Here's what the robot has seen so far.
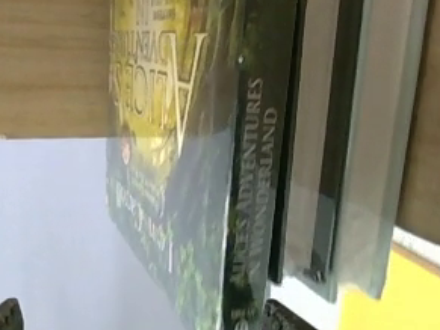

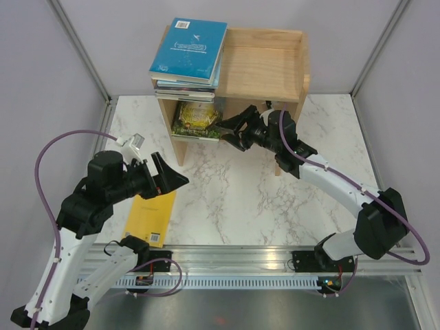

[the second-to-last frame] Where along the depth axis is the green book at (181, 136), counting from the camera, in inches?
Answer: 7.0
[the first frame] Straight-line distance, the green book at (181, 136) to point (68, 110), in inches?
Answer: 4.8
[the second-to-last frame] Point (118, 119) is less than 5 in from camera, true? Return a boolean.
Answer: false
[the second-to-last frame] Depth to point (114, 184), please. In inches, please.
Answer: 10.7
